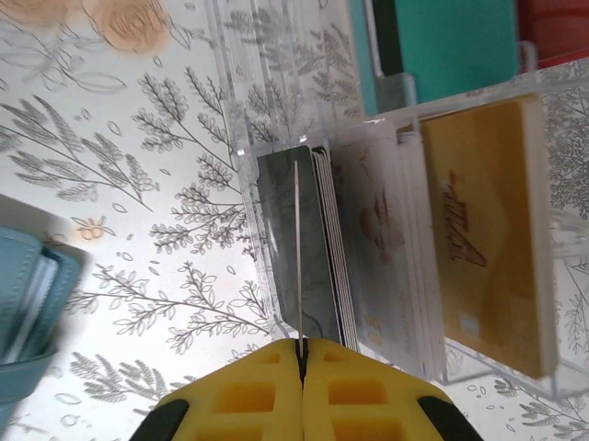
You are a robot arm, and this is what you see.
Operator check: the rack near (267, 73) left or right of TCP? left
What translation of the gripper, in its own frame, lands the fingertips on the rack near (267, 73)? 1.5 cm left; 6.2 cm up; 12.2 cm forward
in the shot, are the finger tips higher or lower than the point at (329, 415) higher
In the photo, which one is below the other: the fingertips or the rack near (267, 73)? the fingertips
